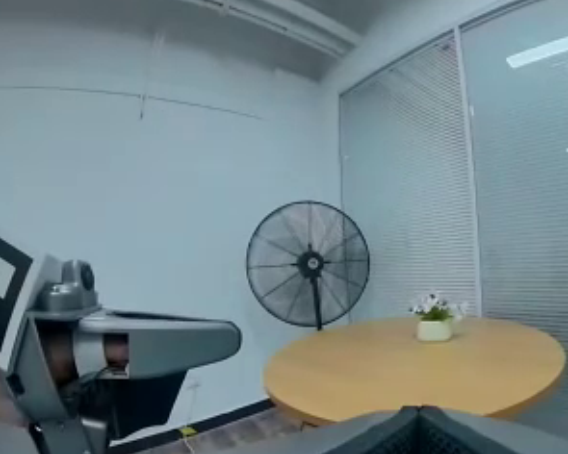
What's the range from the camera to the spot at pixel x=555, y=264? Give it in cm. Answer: 82.0 centimetres
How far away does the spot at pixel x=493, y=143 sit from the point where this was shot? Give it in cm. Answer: 111.9 centimetres
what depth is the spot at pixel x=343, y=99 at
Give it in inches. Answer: 89.4 inches
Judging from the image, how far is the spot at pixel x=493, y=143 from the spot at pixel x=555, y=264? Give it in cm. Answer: 66.4 centimetres
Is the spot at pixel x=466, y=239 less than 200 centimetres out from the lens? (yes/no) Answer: yes
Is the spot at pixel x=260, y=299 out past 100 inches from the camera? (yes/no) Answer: no
